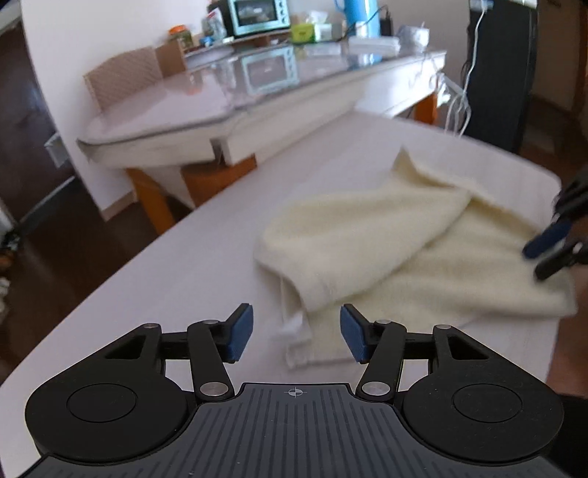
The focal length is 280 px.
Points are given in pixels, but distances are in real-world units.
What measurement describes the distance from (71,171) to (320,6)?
2794mm

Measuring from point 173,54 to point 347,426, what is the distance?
163.5 centimetres

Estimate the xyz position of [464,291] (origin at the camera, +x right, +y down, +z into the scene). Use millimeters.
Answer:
(127, 36, 177)

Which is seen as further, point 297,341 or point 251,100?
point 251,100

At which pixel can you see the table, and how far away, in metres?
(176,294), 0.231 metres

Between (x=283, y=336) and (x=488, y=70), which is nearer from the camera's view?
(x=283, y=336)

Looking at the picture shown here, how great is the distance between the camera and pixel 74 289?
3.822ft

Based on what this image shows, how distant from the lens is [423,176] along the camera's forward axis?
265 mm

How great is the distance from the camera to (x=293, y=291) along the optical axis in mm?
205

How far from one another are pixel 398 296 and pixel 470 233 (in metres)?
0.10

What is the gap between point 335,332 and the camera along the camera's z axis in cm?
18.2

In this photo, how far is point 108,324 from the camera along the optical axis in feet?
0.70

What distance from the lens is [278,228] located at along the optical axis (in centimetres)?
24.6

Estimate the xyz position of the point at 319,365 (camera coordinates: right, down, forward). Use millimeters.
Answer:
(17, 82, 171)

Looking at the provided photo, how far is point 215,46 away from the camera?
1.31m

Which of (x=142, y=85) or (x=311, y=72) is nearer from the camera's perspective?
(x=311, y=72)

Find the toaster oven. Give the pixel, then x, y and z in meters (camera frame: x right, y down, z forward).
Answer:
(257, 16), at (-0.242, -1.437, 1.297)

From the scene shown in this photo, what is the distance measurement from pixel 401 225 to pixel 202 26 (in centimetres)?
190.2

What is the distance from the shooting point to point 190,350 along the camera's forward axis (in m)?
0.08
